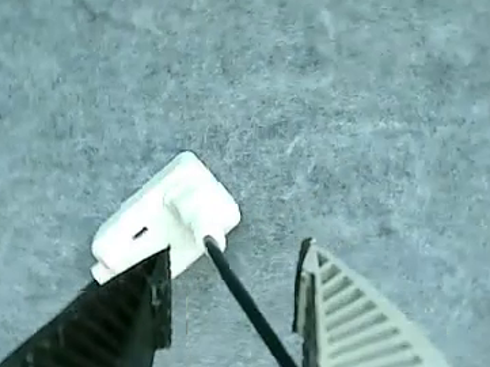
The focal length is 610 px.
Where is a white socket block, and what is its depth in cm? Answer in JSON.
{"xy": [167, 215], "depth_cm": 21.5}
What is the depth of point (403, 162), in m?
0.227
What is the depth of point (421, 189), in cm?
23.0
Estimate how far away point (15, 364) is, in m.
0.093
